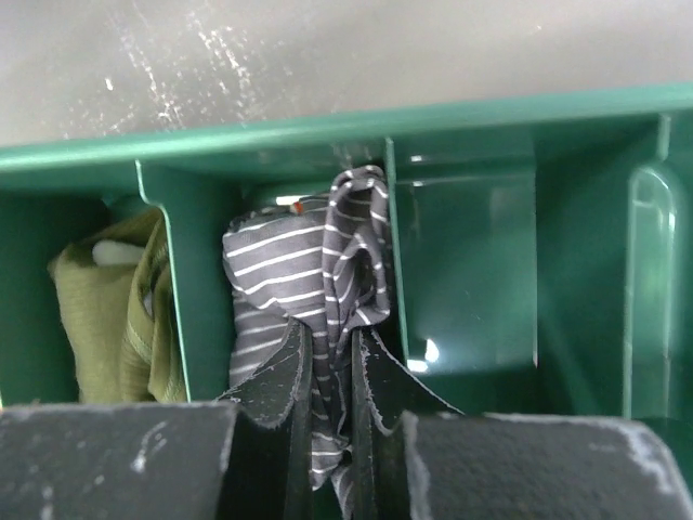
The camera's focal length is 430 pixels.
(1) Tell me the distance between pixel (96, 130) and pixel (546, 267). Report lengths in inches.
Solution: 7.5
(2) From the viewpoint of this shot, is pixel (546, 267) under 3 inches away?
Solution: no
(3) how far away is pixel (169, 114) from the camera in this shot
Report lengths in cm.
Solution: 17.4
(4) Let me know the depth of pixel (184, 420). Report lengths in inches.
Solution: 1.3
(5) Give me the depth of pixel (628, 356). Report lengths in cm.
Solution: 11.1
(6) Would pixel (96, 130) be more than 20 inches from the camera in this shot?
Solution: no
